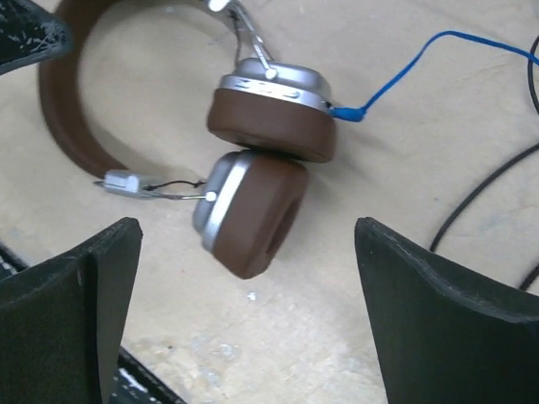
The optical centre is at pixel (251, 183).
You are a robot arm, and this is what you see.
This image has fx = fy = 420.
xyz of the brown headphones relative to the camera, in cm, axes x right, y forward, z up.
(0.9, 21.6, 3.5)

